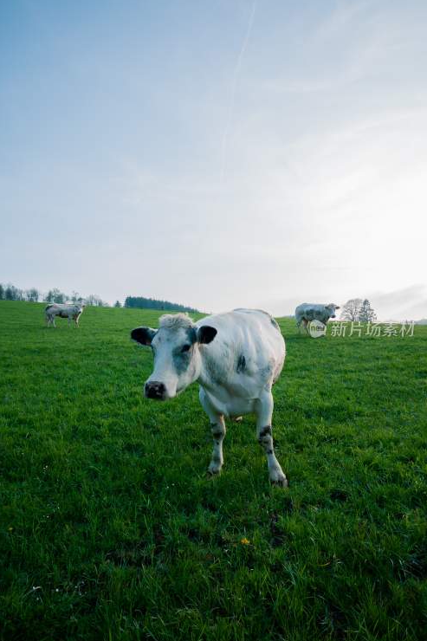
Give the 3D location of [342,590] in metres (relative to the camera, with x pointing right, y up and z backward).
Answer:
(1.04, -2.18, -2.42)

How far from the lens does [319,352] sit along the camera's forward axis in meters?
14.9

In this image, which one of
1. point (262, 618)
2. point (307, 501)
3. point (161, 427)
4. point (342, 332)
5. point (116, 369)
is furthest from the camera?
point (342, 332)

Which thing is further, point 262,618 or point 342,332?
point 342,332

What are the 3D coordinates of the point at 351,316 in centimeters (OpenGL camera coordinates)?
(1963, 35, -4395)

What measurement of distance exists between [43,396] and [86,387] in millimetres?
1260

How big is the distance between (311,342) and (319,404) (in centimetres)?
1169

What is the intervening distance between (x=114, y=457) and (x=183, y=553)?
240cm

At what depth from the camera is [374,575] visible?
2.55 metres

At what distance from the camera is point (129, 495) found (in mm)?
3909

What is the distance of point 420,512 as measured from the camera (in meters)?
3.29

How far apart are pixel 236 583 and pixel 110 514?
1700mm

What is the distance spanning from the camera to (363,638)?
6.62 feet

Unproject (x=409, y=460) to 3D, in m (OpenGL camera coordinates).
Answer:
(2.93, -2.11, -4.54)

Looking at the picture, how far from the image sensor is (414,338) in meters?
18.9

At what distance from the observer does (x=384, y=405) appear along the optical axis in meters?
7.03

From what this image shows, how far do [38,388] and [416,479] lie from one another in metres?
9.37

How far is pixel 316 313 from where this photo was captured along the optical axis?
2170cm

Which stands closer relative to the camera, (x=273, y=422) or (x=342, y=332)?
(x=273, y=422)

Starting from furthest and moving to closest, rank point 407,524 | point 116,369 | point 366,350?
point 366,350 > point 116,369 > point 407,524

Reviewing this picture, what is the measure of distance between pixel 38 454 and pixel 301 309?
19806 millimetres

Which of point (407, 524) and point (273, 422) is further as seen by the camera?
point (273, 422)

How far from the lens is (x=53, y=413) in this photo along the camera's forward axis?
688 cm
